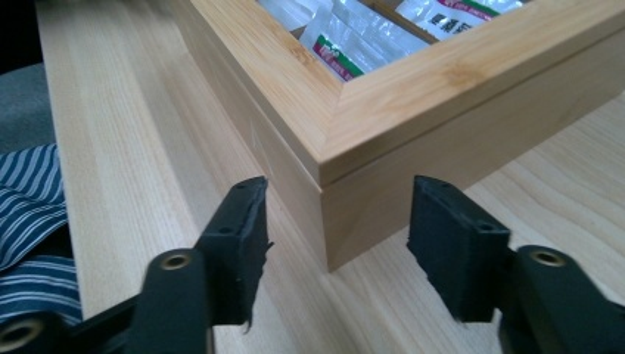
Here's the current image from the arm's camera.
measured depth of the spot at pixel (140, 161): 21 cm
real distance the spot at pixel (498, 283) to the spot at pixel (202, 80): 24 cm
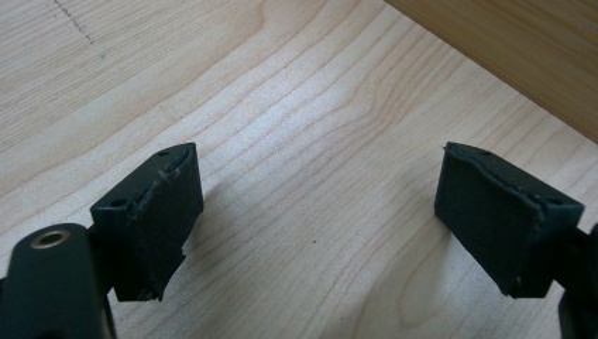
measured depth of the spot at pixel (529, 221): 6 cm
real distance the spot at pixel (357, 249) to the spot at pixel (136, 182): 7 cm
